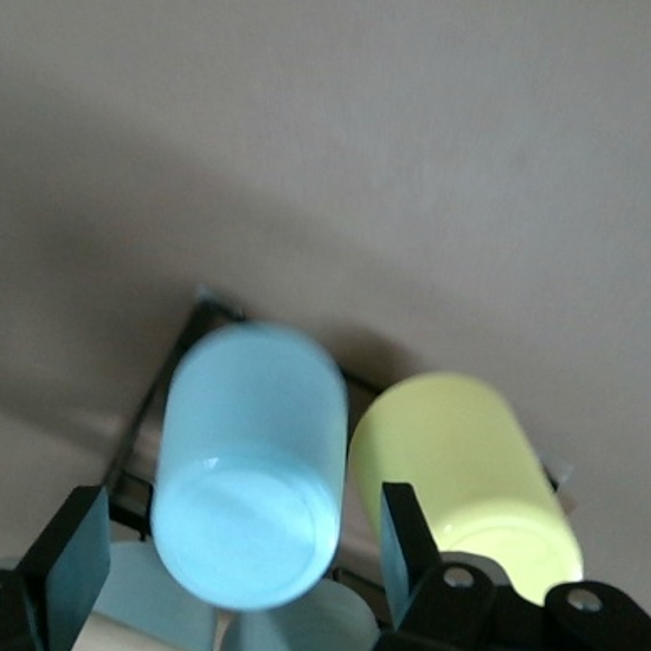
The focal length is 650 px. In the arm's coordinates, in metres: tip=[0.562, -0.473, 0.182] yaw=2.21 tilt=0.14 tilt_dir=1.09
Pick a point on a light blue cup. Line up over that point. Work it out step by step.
Light blue cup: pixel (244, 517)
Where the gripper would land: (245, 446)
Offset right in the image: about -0.002 m
Offset up in the image: about -0.021 m
Image right, in the arm's axes = (cos(yaw), sin(yaw)) = (cos(2.21), sin(2.21)) = (-0.597, 0.803)
Image up, in the arm's axes = (-sin(yaw), cos(yaw)) = (-0.803, -0.597)
Move = offset right * image right + offset up * image up = -0.002 * (-0.597, 0.803) + (-0.021) * (-0.803, -0.597) = (0.018, 0.011) m
New position = tip + move = (0.562, -0.473) + (0.018, 0.011) = (0.580, -0.462) m
Length of the move = sqrt(0.018^2 + 0.011^2) = 0.021 m
Lined up to begin with (within 0.02 m)? 0.021 >= 0.02, so no
